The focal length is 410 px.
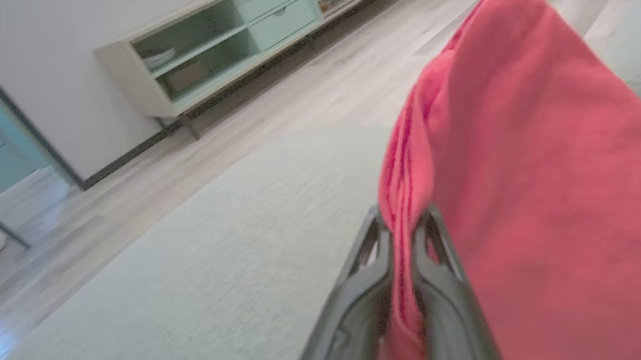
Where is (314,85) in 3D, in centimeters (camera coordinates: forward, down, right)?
(197.0, -44.7, -2.5)

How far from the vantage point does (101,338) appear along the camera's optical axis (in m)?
0.379

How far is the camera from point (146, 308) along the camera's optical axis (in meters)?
0.379

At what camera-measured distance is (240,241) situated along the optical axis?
0.392 meters

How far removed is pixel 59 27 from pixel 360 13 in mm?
1727

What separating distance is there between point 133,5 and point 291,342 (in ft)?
7.250

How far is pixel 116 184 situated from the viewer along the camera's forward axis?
79.47 inches

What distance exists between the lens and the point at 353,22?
271.9 centimetres

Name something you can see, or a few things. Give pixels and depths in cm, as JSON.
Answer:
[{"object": "red cloth", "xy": [572, 223], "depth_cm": 11.6}, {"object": "low TV cabinet", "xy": [255, 23], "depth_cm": 211.8}]

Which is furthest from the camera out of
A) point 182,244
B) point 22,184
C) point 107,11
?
point 22,184

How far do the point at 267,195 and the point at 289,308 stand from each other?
0.589 ft

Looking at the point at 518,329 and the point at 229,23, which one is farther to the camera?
the point at 229,23

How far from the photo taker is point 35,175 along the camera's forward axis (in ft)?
9.214

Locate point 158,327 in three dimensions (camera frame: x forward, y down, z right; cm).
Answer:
(34.7, 11.6, -12.5)

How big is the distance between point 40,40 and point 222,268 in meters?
1.970

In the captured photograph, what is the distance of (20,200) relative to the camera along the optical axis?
2492mm

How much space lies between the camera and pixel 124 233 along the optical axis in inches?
61.40

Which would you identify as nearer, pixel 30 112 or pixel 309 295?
pixel 309 295
